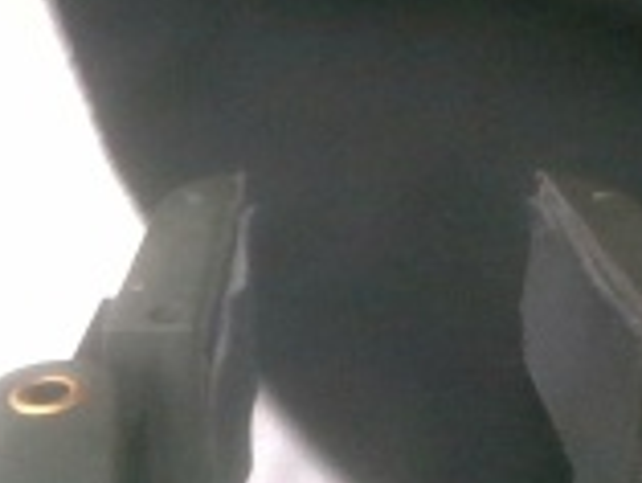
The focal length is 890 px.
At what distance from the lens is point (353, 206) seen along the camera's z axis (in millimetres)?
147

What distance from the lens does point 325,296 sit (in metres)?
0.144

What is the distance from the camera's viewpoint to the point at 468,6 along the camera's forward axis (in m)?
0.159

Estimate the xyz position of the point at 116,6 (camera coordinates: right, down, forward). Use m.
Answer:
(-0.037, -0.043, 0.157)

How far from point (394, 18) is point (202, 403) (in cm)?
10.3

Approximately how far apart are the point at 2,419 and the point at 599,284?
54 millimetres

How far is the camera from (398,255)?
0.144m

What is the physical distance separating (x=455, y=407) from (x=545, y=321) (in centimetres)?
4.1

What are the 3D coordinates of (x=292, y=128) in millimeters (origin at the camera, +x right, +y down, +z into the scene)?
(-5, -20, 153)

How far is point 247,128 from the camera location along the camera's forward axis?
0.505ft

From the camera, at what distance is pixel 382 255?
144 millimetres

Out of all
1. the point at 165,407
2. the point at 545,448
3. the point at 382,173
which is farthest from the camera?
the point at 382,173

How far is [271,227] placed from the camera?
0.483ft

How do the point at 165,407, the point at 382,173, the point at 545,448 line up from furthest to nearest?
1. the point at 382,173
2. the point at 545,448
3. the point at 165,407

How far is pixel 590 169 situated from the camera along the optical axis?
153mm

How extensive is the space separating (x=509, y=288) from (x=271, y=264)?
0.038m

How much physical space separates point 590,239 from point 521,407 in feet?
0.163

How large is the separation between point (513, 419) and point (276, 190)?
0.173 feet

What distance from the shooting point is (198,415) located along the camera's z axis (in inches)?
2.93

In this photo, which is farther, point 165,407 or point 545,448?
point 545,448

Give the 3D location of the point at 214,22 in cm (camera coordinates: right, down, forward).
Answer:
(-1.9, -4.0, 15.9)
